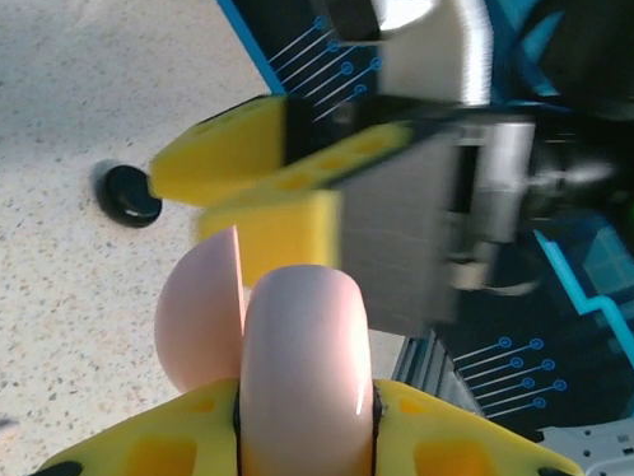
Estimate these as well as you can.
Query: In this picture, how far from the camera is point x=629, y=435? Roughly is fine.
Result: Around 16in.
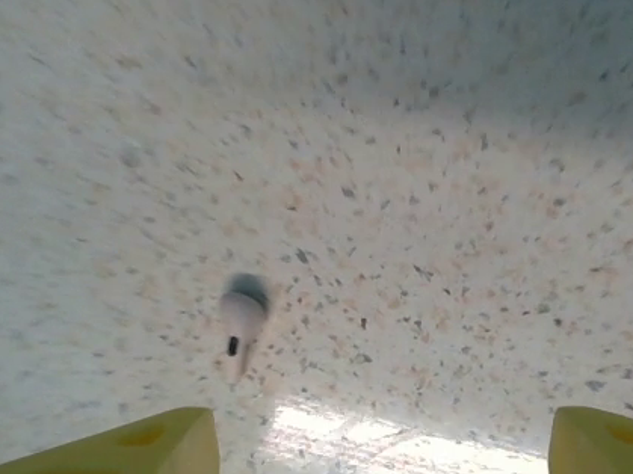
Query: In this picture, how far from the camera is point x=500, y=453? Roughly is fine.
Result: Around 7in.
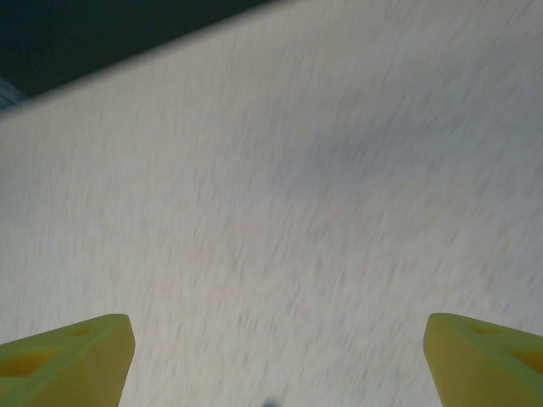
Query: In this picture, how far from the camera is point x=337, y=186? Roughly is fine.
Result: Around 12in.
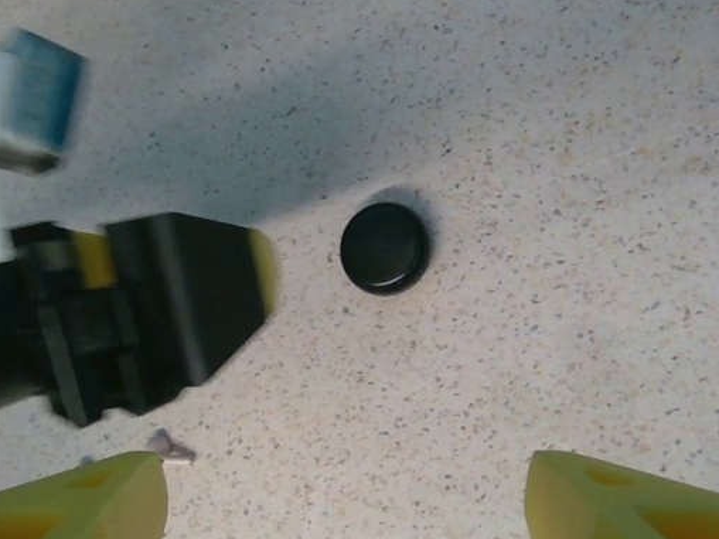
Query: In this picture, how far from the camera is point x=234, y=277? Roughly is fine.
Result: Around 8in.
